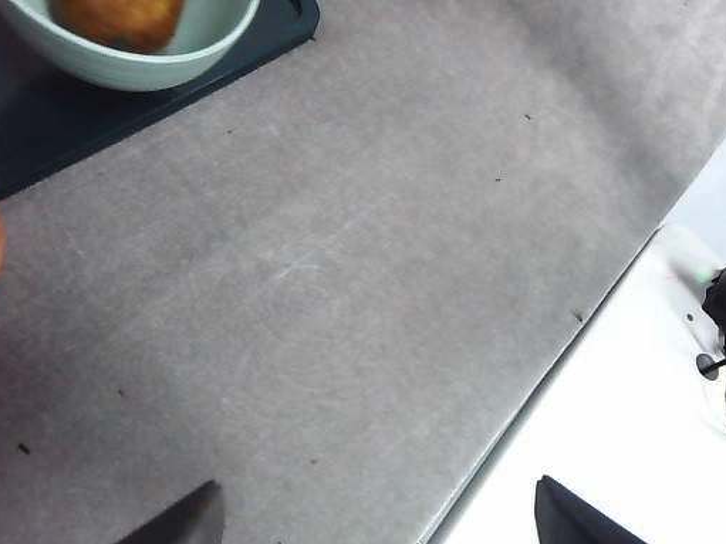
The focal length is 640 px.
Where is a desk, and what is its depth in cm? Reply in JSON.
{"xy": [343, 284], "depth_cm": 35.5}
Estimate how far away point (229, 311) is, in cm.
32.2
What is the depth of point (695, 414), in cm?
43.0
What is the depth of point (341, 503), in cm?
30.9
